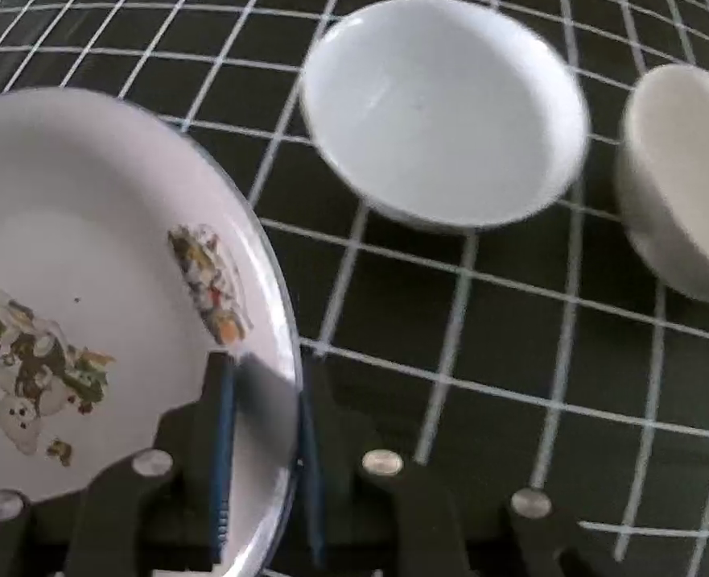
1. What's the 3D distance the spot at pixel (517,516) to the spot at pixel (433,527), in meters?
Roughly 0.015 m in a straight line.
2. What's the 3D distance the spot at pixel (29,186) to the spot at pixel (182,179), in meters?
Roughly 0.059 m in a straight line.
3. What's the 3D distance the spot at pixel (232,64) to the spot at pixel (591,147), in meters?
Roughly 0.206 m in a straight line.
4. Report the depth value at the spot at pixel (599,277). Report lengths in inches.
Approximately 8.3 in.
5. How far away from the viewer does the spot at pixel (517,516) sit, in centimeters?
It's 7.2 cm away.
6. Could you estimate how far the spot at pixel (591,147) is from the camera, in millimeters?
Close to 236 mm.
